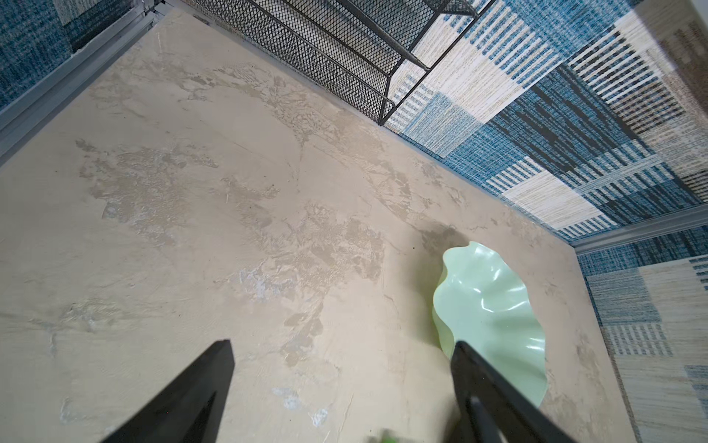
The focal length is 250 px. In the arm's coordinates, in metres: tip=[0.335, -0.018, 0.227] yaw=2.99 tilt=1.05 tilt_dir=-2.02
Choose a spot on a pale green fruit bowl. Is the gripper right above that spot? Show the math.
Pale green fruit bowl: at (483, 314)
Where the gripper would land: (245, 363)
Gap right in the image ≈ 0.394 m
Gap up in the image ≈ 0.068 m
Image right, in the arm's axes = (cos(yaw), sin(yaw)) = (cos(2.99), sin(2.99)) = (-0.989, 0.151)
Image up, in the arm's axes = (-sin(yaw), cos(yaw)) = (-0.151, -0.989)
Move = gap right × image right + gap up × image up = 0.394 × (-0.989, 0.151) + 0.068 × (-0.151, -0.989) = (-0.400, -0.008) m
New position = tip + move = (0.335, -0.018) + (-0.400, -0.008) = (-0.065, -0.026) m
Distance to move = √((-0.400)² + (-0.008)²) = 0.400 m
Lined up (within 0.02 m)? 0.400 ≥ 0.02, so no
